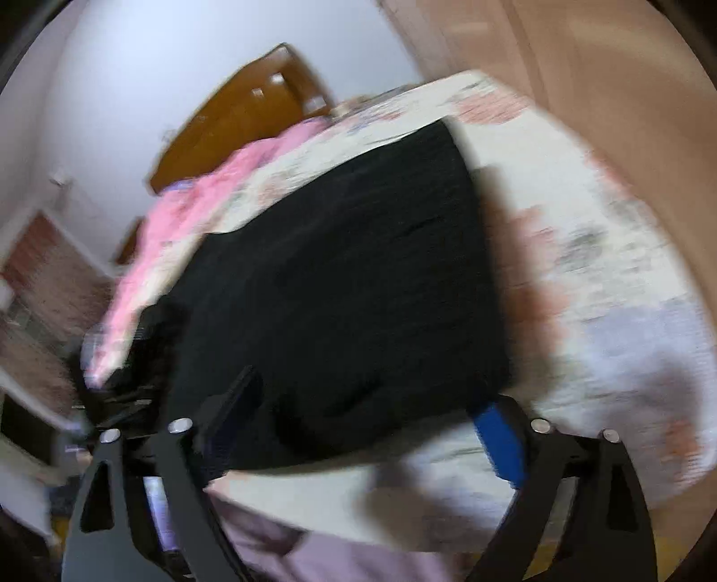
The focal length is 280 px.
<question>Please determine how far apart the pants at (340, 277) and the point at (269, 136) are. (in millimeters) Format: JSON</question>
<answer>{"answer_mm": 1782}</answer>
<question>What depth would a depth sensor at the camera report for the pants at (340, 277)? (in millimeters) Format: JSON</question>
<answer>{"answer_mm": 149}</answer>
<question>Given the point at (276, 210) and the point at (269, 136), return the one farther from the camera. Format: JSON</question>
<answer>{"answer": "point at (269, 136)"}</answer>
